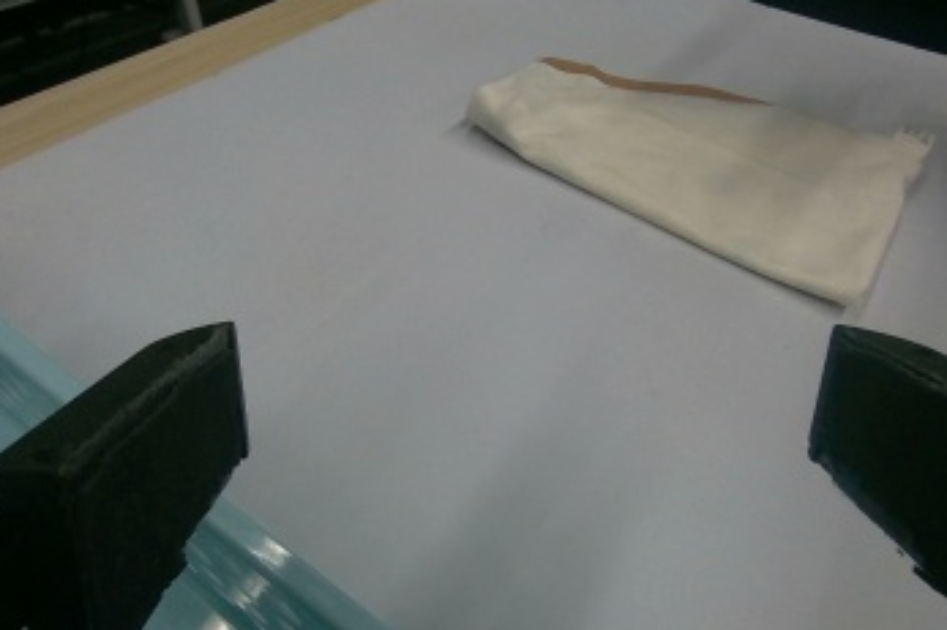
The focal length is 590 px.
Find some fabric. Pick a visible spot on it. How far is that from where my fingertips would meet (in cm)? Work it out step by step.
Where the fingertips would meet: pixel (525, 345), depth ≈ 11.4 cm
Fabric: pixel (773, 186), depth ≈ 33.3 cm
Forward = object depth − fingertip depth = 33.3 − 11.4 = 21.9 cm
Right of the fingertips ≈ 15.9 cm
Down from the fingertips ≈ -7.5 cm
Distance = √(forward² + right² + down²) = √(21.9² + 15.9² + (-7.5)²) = 28.1 cm
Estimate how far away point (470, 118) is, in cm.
34.7
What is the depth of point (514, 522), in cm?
20.4
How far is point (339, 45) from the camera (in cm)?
41.9
